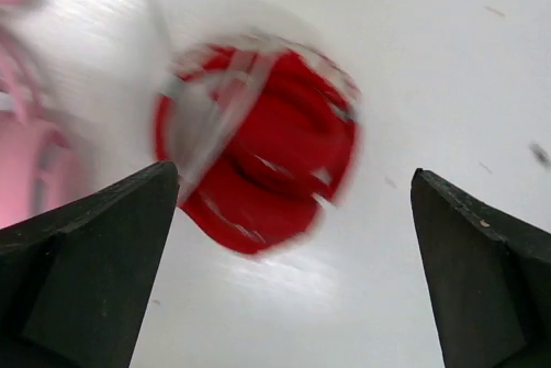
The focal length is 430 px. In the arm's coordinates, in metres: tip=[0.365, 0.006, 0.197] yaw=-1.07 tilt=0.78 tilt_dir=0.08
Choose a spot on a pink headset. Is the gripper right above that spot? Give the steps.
Pink headset: pixel (18, 159)
Spot straight below the gripper: (225, 117)
Offset right in the picture ≈ -0.106 m
Offset up in the picture ≈ -0.013 m
Picture right, in the arm's axes = (cos(yaw), sin(yaw)) = (cos(-1.07), sin(-1.07)) = (0.480, -0.877)
Picture up, in the arm's axes = (-sin(yaw), cos(yaw)) = (0.877, 0.480)
Move = offset right × picture right + offset up × picture up = -0.106 × (0.480, -0.877) + (-0.013) × (0.877, 0.480) = (-0.062, 0.087) m
New position = tip + move = (0.365, 0.006) + (-0.062, 0.087) = (0.303, 0.093) m
Length of the move = √((-0.062)² + 0.087²) = 0.107 m
Lined up (within 0.02 m)? 0.107 ≥ 0.02, so no
